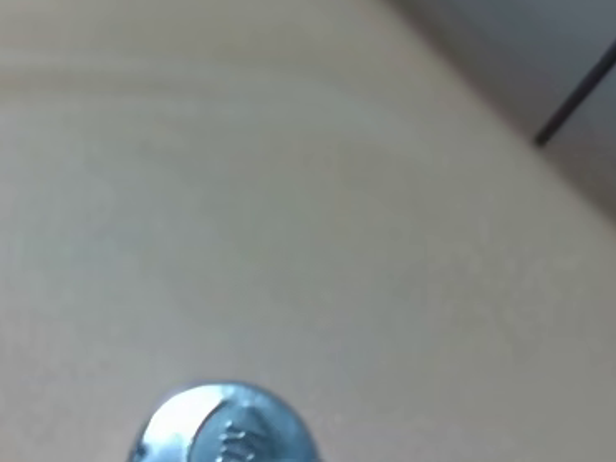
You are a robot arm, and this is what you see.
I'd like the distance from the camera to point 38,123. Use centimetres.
Maybe 27.1 centimetres.
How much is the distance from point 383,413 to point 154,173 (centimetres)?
About 8.8 centimetres apart.
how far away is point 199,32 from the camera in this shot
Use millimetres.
About 290 millimetres.
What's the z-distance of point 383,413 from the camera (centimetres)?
It's roughly 25.2 centimetres from the lens.
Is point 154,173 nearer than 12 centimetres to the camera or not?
no
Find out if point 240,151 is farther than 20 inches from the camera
no
